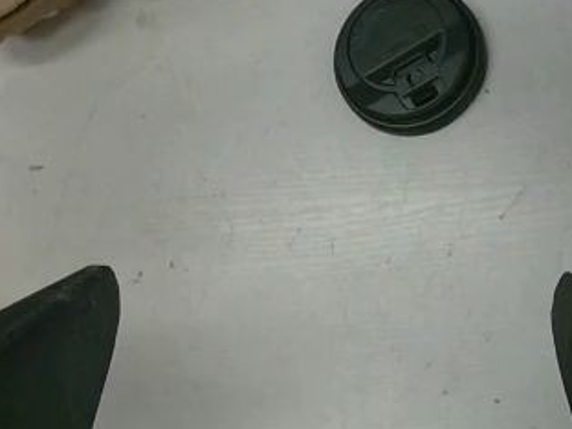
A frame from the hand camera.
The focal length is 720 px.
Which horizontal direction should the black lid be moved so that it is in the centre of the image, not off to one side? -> left
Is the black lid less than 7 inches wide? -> Yes.
